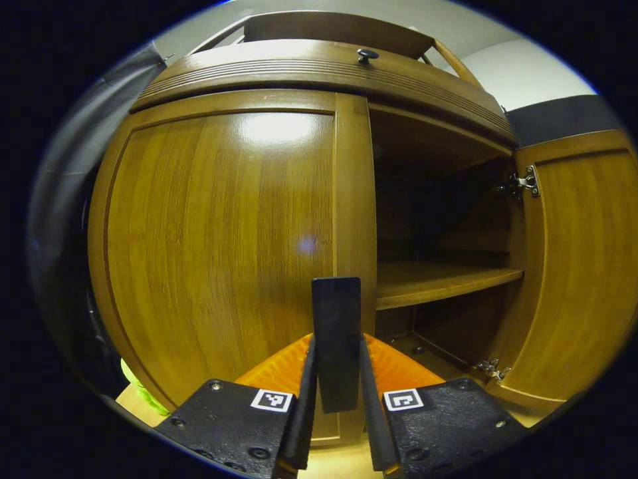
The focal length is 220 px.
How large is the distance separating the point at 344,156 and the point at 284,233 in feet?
0.272

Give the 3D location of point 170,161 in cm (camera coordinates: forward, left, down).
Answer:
(13.1, 12.3, -7.2)

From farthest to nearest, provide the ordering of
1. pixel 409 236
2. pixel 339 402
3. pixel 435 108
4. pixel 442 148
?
1. pixel 409 236
2. pixel 442 148
3. pixel 435 108
4. pixel 339 402

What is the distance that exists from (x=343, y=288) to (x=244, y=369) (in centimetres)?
12.0

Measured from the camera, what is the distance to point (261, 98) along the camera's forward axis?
143 millimetres

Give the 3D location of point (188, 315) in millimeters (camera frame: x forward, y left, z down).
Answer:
(132, 102, 64)

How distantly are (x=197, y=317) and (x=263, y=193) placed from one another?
0.117 m

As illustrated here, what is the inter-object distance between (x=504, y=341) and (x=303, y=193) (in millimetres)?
403

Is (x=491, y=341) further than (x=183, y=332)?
Yes

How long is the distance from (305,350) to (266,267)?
69mm

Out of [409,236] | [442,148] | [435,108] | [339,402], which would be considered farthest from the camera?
[409,236]

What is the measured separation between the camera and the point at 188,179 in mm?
135

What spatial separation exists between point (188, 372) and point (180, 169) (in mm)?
196

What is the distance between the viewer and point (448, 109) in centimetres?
17.2

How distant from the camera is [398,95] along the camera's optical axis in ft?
0.535

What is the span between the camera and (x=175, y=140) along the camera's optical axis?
132 millimetres

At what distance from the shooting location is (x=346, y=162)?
155mm

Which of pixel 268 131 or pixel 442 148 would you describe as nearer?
pixel 268 131

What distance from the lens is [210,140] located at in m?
0.138

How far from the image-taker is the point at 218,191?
14.0cm

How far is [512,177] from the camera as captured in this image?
0.702 ft

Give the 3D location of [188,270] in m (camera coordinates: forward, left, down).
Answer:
(0.134, 0.097, 0.025)

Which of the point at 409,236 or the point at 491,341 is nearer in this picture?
the point at 491,341
